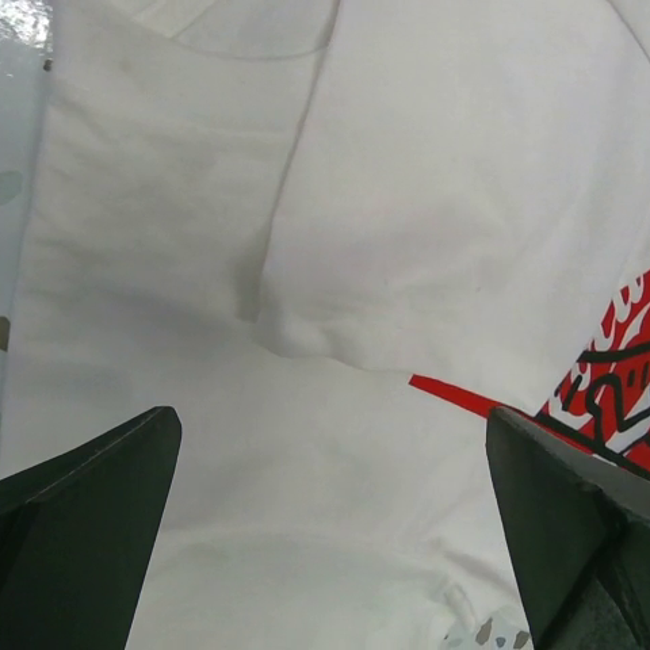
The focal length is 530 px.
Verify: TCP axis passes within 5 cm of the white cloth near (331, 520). No.
